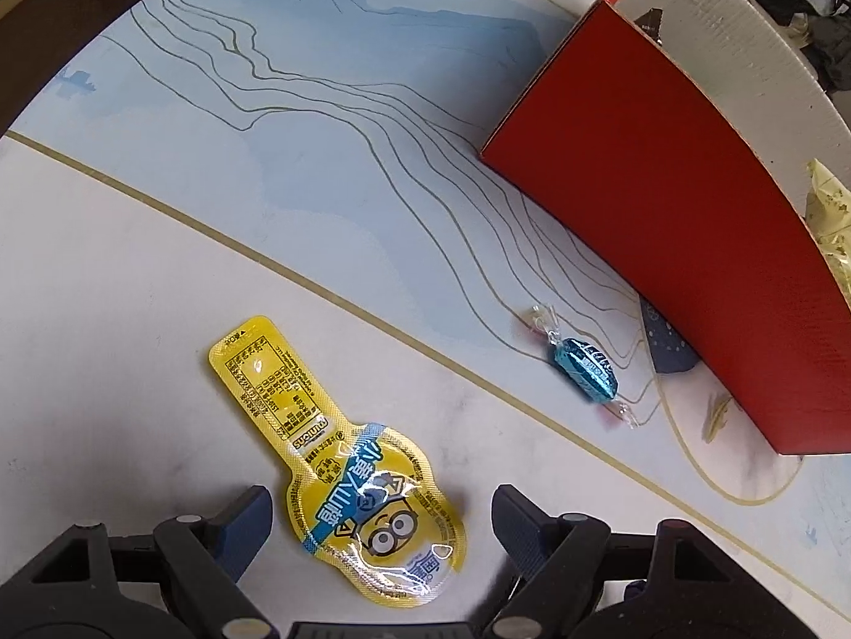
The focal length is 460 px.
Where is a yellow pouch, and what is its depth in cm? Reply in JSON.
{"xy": [369, 508], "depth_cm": 16.0}
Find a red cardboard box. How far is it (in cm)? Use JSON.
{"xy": [612, 141], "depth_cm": 14.3}
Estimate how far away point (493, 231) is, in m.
0.20
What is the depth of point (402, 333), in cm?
18.2
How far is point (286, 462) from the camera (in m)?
0.16
